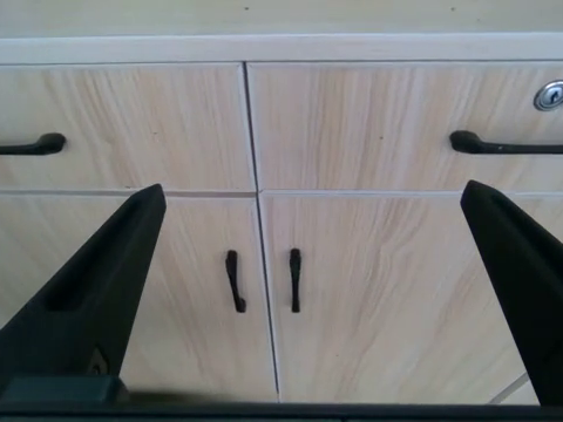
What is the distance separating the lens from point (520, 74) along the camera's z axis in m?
0.28

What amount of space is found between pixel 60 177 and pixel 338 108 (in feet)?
0.89

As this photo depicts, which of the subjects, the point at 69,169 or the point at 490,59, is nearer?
the point at 490,59

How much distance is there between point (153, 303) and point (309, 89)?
1.508ft

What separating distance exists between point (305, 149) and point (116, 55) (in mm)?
163

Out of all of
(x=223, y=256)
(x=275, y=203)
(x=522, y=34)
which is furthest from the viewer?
(x=223, y=256)

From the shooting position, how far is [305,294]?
0.56 meters

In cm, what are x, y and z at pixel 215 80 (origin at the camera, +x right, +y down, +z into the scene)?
(-4.9, -9.6, 28.3)

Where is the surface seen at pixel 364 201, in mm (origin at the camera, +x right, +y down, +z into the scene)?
(86, -10, 399)

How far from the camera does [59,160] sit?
35.0cm

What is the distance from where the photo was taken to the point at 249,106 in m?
0.30

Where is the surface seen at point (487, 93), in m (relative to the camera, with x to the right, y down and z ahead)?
(0.157, -0.090, 0.289)

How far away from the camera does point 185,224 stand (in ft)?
1.41

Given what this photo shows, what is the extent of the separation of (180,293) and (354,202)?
320 millimetres

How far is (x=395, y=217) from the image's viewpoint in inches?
16.60

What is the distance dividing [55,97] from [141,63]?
0.246 ft

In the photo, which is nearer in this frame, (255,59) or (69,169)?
(255,59)

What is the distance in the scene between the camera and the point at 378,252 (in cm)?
47.5

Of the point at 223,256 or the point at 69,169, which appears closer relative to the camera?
the point at 69,169

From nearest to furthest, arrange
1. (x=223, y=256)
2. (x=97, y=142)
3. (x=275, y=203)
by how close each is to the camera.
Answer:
(x=97, y=142), (x=275, y=203), (x=223, y=256)

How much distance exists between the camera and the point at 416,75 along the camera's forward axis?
0.28 metres

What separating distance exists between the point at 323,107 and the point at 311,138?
0.04 meters

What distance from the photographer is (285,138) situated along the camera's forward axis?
328 millimetres
